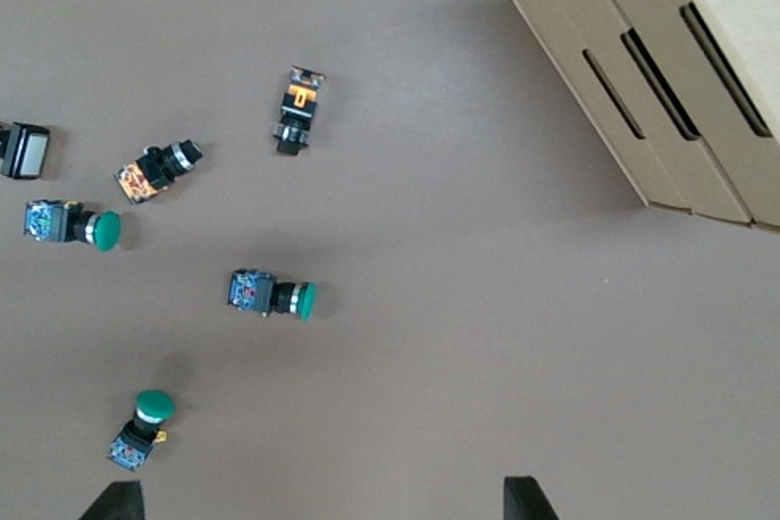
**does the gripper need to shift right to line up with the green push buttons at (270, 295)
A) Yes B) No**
B

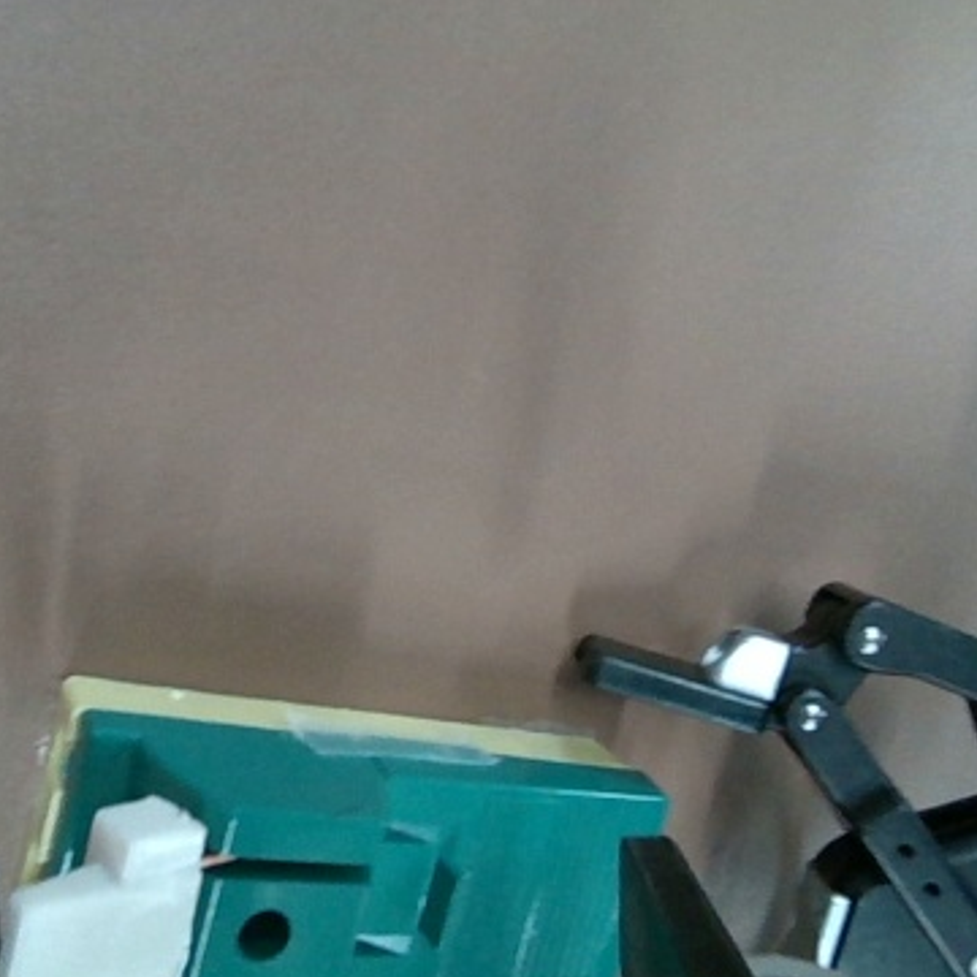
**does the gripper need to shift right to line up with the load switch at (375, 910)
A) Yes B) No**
A

